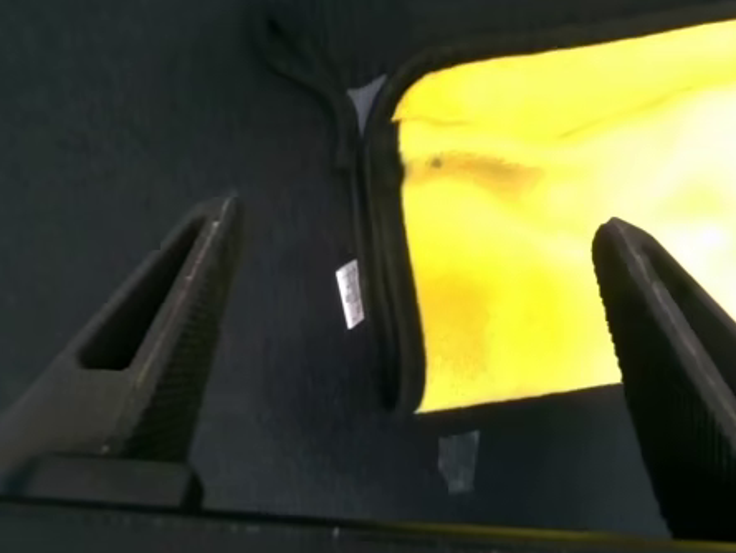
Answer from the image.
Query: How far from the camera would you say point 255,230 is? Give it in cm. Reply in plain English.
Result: Point 255,230 sits about 21.2 cm away.
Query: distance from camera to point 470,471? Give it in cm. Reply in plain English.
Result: It's about 23.1 cm away.
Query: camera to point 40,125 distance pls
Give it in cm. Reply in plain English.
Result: Maybe 19.8 cm.
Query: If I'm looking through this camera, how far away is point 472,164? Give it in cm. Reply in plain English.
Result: About 21.6 cm.
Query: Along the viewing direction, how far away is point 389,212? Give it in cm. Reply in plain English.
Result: The depth is 21.5 cm.
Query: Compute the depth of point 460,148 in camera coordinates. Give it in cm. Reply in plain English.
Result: 21.5 cm or so.
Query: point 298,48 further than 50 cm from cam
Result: No.
